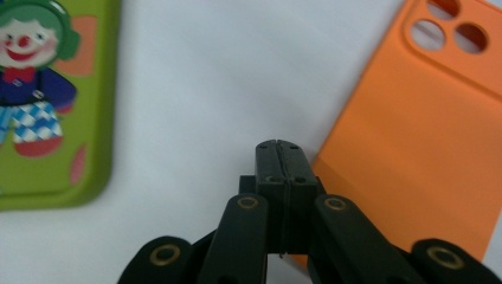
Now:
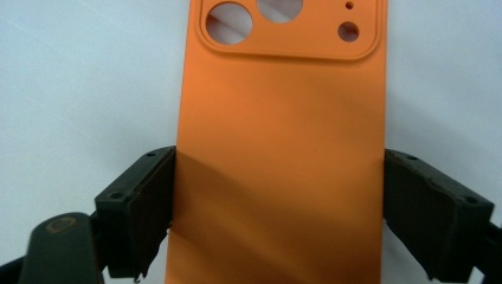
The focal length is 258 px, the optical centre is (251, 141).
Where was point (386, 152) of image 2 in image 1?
out of view
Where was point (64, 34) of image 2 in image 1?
[293, 40]
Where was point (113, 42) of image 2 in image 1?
[335, 51]
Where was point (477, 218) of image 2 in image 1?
on the gripper
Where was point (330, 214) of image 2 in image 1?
out of view
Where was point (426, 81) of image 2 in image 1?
out of view
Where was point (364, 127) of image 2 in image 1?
out of view
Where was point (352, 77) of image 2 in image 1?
out of view
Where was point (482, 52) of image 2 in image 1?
out of view
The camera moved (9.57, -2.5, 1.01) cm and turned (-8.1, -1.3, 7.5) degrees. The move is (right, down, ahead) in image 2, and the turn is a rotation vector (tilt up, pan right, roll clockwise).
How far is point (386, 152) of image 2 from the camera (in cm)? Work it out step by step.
In image 1: out of view, so can't triangulate
Depth ≈ 8.2 cm
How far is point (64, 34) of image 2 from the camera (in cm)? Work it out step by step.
In image 1: (293, 40)
Lens distortion: small
Corrected for the turn = (293, 40) rotated by (8.1, 1.3, -7.5) degrees = (285, -11)
Parallax in x = 285 - 64 = 221 px
Pixels from centre = 285 - 251 = 34 px
Depth = (focal length * move right - pixels from centre * move ahead) / parallax = (258 * 9.57 - 34 * 1.01) / 221 = (2469.06 - 34.34) / 221 = 2434.72 / 221 = 11.0 cm
